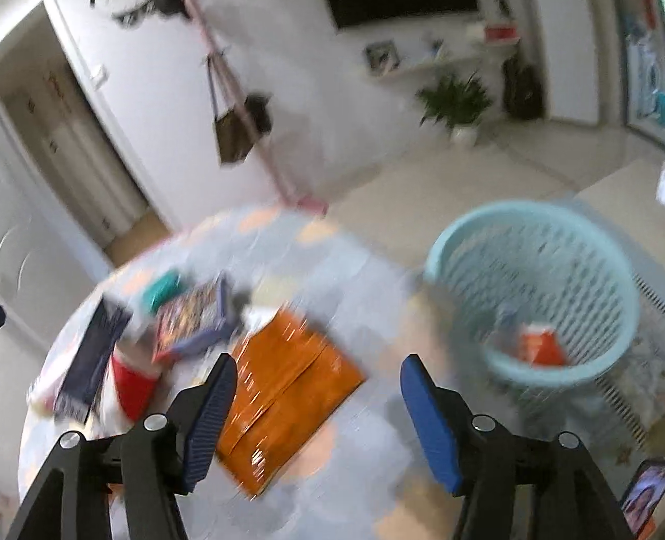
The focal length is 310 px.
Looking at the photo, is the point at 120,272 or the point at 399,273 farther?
the point at 120,272

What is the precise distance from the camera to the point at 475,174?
1568 millimetres

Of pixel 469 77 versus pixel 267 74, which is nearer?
pixel 267 74

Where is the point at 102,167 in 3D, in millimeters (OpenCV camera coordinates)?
(-2214, -1034, 2333)

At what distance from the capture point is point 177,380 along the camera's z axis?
23.6 cm

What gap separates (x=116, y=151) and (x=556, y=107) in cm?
411.2

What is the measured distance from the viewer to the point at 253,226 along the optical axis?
35.6 centimetres

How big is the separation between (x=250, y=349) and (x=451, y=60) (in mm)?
2082

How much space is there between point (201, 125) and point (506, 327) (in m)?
1.630

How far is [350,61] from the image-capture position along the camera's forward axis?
1.486 meters

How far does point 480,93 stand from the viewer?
148.7cm

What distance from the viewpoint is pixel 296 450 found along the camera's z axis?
0.168 metres

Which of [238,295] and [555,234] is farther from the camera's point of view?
[555,234]

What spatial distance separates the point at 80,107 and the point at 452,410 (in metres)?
3.589

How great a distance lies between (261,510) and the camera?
14.5cm

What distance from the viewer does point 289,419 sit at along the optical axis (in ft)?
0.570

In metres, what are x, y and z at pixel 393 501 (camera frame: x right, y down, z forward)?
(0.034, 0.123, 0.132)
